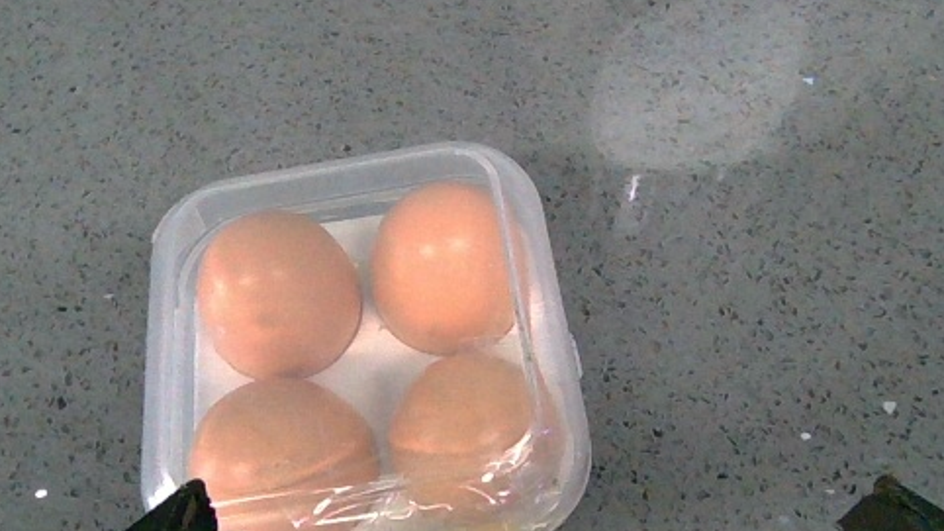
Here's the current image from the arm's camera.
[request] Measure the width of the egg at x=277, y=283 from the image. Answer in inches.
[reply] around 1.6 inches
